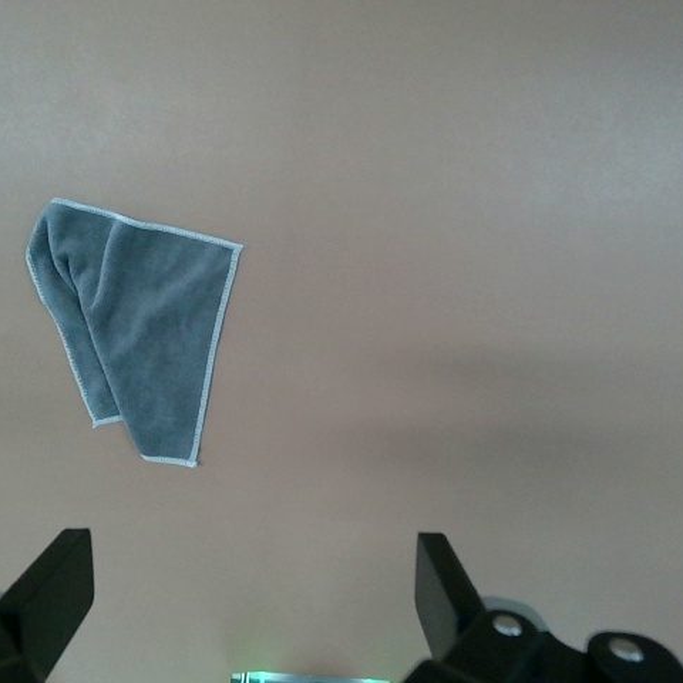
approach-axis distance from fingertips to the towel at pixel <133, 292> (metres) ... 0.399
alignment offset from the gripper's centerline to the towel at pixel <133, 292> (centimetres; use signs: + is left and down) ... [14.9, -6.6]
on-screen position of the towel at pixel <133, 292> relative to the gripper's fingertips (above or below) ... above
